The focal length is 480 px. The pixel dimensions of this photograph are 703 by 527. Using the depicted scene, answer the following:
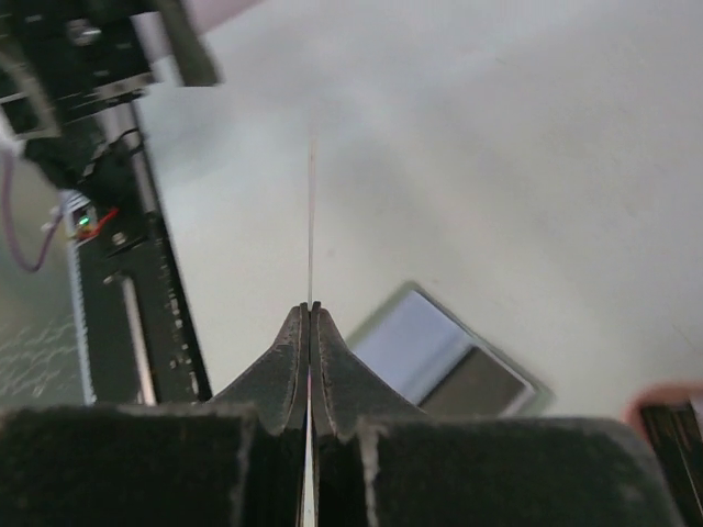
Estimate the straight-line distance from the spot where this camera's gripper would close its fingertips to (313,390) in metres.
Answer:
0.065

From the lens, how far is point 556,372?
404 mm

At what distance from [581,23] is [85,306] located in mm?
682

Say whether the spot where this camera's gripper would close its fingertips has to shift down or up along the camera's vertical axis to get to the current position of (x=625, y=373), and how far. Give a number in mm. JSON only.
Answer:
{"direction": "down", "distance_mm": 71}

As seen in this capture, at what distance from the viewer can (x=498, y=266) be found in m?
0.459

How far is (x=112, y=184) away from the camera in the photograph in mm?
598

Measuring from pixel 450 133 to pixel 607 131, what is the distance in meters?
0.156

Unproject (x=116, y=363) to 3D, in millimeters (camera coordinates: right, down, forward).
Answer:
(-260, 111, 503)

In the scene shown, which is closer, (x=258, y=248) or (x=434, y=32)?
(x=258, y=248)

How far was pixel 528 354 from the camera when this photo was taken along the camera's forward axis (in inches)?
16.38

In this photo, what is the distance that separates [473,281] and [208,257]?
29.9cm

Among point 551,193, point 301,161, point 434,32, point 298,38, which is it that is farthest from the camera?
point 298,38

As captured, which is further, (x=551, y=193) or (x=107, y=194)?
(x=107, y=194)

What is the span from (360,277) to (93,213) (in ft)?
1.278

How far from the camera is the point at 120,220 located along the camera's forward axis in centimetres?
60.1

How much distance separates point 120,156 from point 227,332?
319mm

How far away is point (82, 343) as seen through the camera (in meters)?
0.527

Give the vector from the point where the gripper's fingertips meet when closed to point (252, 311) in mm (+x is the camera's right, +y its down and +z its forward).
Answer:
(-94, 34, 352)

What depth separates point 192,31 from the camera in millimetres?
277

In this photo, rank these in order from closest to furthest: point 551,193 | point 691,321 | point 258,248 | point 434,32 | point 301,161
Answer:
point 691,321 → point 551,193 → point 258,248 → point 301,161 → point 434,32

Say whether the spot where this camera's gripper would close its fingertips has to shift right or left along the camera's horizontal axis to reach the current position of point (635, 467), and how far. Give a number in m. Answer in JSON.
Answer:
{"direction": "right", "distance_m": 0.032}

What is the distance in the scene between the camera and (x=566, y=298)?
0.430 metres

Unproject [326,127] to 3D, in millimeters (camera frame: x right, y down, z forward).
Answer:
(-32, -171, 596)

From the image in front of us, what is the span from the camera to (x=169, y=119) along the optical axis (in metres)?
0.684

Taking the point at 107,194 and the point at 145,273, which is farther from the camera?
the point at 107,194

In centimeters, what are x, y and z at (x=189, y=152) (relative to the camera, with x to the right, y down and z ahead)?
(-22.5, -15.5, 64.0)

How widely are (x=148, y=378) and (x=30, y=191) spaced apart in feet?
1.354
